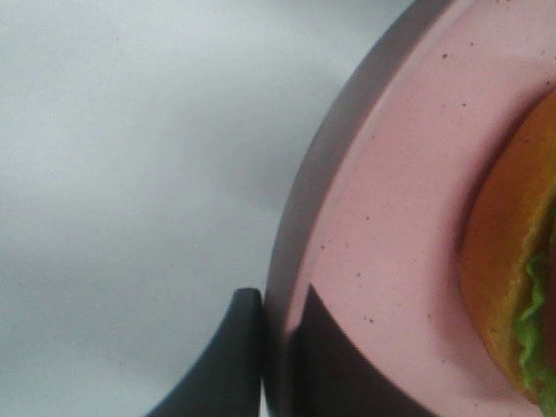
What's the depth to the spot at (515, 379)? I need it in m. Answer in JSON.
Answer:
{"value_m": 0.141}
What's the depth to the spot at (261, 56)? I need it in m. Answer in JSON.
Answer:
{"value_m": 0.268}
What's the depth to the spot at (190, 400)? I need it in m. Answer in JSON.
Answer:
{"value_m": 0.072}
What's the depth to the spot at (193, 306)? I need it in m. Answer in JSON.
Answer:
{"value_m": 0.300}
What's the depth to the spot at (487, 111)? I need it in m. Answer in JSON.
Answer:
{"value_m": 0.131}
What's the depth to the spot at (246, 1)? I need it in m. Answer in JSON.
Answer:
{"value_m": 0.255}
